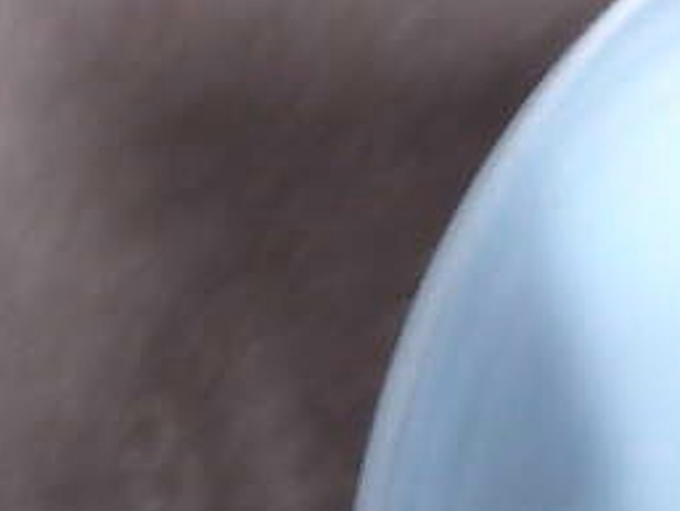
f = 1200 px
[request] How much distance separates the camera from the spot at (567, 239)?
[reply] 15.8cm
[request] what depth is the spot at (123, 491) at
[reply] 23.1cm
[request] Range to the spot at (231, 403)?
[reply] 23.5cm
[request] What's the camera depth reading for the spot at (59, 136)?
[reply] 25.7cm
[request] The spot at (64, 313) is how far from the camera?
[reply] 24.4cm
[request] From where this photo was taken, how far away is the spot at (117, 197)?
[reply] 25.2cm
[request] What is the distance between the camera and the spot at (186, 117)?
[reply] 25.8cm
